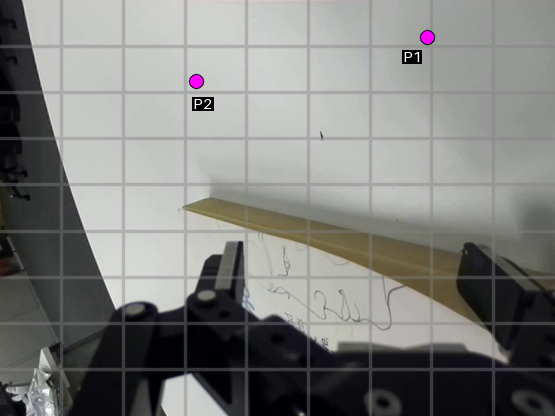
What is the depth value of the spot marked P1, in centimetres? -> 16 centimetres.
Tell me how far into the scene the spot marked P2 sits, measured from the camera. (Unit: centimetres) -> 28 centimetres.
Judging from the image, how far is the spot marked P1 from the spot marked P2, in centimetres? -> 17 centimetres.
